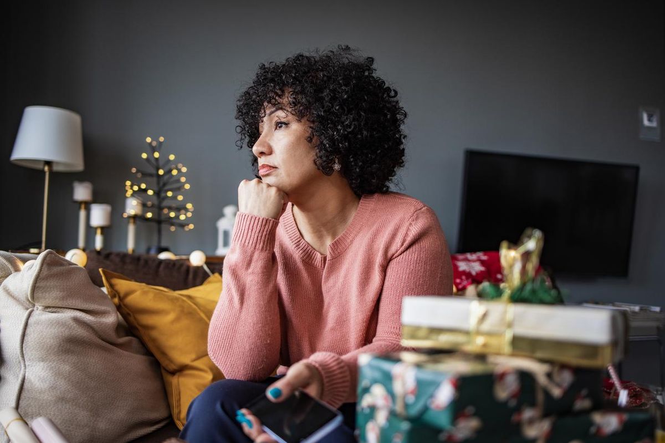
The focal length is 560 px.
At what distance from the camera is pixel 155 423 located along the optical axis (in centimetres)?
129

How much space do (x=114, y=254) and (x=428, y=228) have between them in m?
1.00

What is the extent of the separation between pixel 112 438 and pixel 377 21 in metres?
3.12

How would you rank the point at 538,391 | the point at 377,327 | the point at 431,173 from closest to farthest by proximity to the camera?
the point at 538,391, the point at 377,327, the point at 431,173

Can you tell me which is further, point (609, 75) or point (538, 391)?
point (609, 75)

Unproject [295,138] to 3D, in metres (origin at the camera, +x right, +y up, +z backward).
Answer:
(-0.08, 0.18, -1.23)

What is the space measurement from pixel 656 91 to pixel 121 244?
3.84 metres

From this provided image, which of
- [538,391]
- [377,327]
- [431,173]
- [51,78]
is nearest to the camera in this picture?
[538,391]

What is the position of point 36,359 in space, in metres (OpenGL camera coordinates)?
(-0.57, -0.26, -1.08)

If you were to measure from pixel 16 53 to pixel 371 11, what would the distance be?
82.3 inches

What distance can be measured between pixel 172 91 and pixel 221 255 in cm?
102

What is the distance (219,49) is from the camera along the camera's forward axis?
3.37 metres

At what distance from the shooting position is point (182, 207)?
3.24 metres

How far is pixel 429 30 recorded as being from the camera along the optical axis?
3.73 metres

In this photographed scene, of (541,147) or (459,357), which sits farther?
(541,147)

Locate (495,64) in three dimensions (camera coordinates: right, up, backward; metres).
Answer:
(1.11, 1.06, -3.83)

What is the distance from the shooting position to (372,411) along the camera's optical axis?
0.54 m

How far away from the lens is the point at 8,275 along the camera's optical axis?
1.21 m

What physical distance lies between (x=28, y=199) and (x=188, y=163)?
865 millimetres

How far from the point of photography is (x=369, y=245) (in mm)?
1182

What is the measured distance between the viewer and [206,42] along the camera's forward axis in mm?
3346

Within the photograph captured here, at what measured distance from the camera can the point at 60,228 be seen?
310cm
